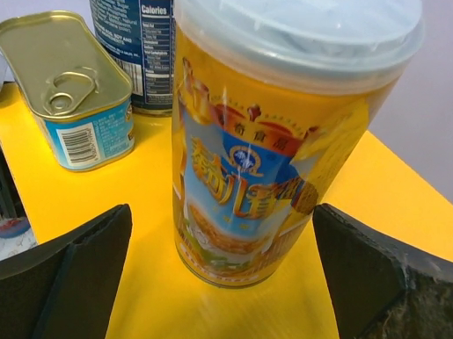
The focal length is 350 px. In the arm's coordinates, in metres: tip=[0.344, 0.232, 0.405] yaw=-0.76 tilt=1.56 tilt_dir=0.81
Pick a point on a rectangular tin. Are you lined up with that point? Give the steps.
Rectangular tin: at (68, 84)
Where the gripper would land, going straight down: (223, 211)
Offset right in the image ≈ -0.083 m
Offset up in the image ≈ 0.067 m
Image right, in the arm's axes = (cos(yaw), sin(yaw)) = (cos(-0.76), sin(-0.76)) = (0.725, -0.689)
Image up, in the arm's axes = (-sin(yaw), cos(yaw)) = (0.689, 0.725)
Move = offset right × image right + offset up × image up = -0.083 × (0.725, -0.689) + 0.067 × (0.689, 0.725) = (-0.014, 0.106) m
New position = tip + move = (0.344, 0.232) + (-0.014, 0.106) = (0.330, 0.338) m
Length of the move = √((-0.014)² + 0.106²) = 0.107 m
Lined up (within 0.02 m)? 0.107 ≥ 0.02, so no
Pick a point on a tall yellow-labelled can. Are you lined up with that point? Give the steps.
Tall yellow-labelled can: at (265, 183)
Where the gripper would land, going straight down: (223, 211)
Offset right in the image ≈ 0.009 m
Offset up in the image ≈ -0.015 m, ignoring height (the point only appears above the landing spot because of the viewpoint)
Image right, in the arm's axes = (cos(yaw), sin(yaw)) = (cos(-0.76), sin(-0.76)) = (0.725, -0.689)
Image up, in the arm's axes = (-sin(yaw), cos(yaw)) = (0.689, 0.725)
Move = offset right × image right + offset up × image up = 0.009 × (0.725, -0.689) + (-0.015) × (0.689, 0.725) = (-0.004, -0.017) m
New position = tip + move = (0.344, 0.232) + (-0.004, -0.017) = (0.340, 0.215) m
Length of the move = √((-0.004)² + (-0.017)²) = 0.017 m
Lined up (within 0.02 m)? 0.017 < 0.02, so yes
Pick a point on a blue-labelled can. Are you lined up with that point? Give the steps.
Blue-labelled can: at (129, 15)
Where the gripper would land, going straight down: (223, 211)
Offset right in the image ≈ -0.053 m
Offset up in the image ≈ 0.092 m
Image right, in the arm's axes = (cos(yaw), sin(yaw)) = (cos(-0.76), sin(-0.76)) = (0.725, -0.689)
Image up, in the arm's axes = (-sin(yaw), cos(yaw)) = (0.689, 0.725)
Move = offset right × image right + offset up × image up = -0.053 × (0.725, -0.689) + 0.092 × (0.689, 0.725) = (0.025, 0.103) m
New position = tip + move = (0.344, 0.232) + (0.025, 0.103) = (0.369, 0.335) m
Length of the move = √(0.025² + 0.103²) = 0.106 m
Lined up (within 0.02 m)? 0.106 ≥ 0.02, so no
